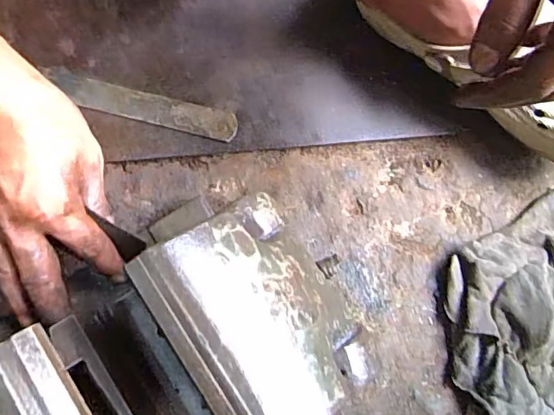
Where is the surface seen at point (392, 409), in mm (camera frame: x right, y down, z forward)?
(86, 148, 382)

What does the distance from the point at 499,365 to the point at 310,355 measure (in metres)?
0.20

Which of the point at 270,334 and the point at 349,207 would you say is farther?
the point at 349,207

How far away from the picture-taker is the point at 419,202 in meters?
0.40

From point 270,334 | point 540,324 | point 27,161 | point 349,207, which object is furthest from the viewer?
point 349,207

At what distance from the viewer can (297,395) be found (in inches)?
8.64

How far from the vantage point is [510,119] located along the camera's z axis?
1.192 ft

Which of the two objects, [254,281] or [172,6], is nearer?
[254,281]

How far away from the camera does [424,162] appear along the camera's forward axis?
1.341ft

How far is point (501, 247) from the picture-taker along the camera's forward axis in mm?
383

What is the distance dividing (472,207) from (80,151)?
0.943 ft

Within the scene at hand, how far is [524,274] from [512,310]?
0.094 ft

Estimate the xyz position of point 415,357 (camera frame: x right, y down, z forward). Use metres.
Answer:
(0.104, 0.112, 0.385)

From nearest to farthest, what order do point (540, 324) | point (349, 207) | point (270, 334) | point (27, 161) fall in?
point (270, 334) → point (27, 161) → point (540, 324) → point (349, 207)

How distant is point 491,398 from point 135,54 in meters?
0.38

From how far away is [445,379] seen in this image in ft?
1.25

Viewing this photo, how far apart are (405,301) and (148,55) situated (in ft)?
0.92

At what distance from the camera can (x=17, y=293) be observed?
1.088 feet

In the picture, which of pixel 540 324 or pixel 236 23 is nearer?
pixel 540 324

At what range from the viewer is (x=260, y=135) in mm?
404

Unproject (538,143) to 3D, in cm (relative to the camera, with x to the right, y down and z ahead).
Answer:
(19.2, -4.7, 36.4)

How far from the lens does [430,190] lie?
15.92 inches

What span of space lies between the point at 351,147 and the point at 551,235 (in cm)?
16.9
